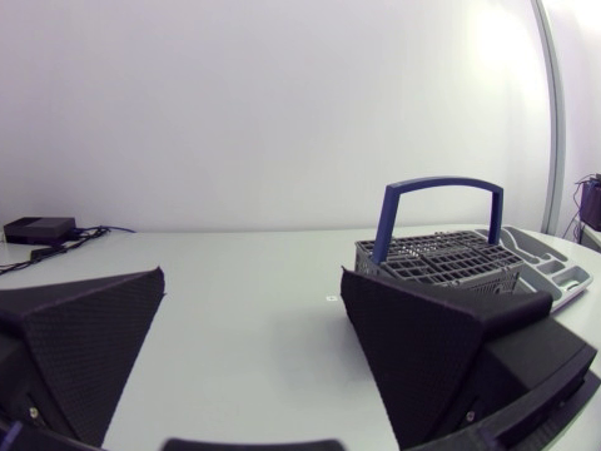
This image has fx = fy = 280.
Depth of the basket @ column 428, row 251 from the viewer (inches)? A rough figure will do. Depth: 14 inches.
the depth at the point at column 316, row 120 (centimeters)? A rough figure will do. 75 centimeters from the camera.
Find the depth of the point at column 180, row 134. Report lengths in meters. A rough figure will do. About 0.69 meters from the camera.
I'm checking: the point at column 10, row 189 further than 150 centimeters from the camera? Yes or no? no
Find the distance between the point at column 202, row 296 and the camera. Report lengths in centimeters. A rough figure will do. 45 centimeters, roughly.
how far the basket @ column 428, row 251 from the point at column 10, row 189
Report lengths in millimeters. They're about 1205 millimeters apart.
